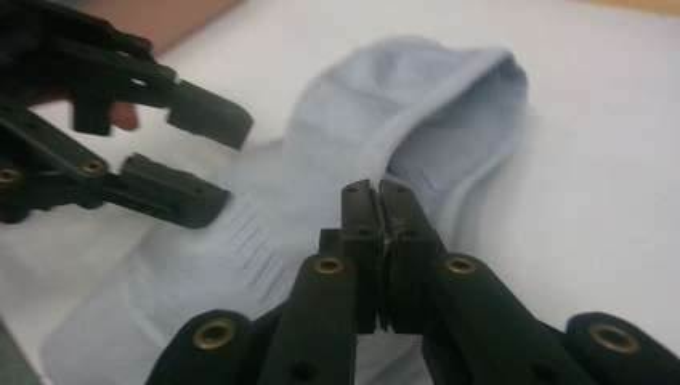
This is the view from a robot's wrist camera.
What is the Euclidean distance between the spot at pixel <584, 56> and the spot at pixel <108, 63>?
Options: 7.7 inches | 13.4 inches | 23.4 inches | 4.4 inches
13.4 inches
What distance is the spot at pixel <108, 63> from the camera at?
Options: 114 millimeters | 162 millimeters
162 millimeters
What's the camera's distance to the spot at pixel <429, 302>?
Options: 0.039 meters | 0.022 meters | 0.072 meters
0.072 meters
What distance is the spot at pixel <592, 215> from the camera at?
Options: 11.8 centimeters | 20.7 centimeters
20.7 centimeters
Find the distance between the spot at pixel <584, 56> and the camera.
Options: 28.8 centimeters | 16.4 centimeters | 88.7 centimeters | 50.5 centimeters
28.8 centimeters
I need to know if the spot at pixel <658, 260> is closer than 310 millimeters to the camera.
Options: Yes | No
Yes
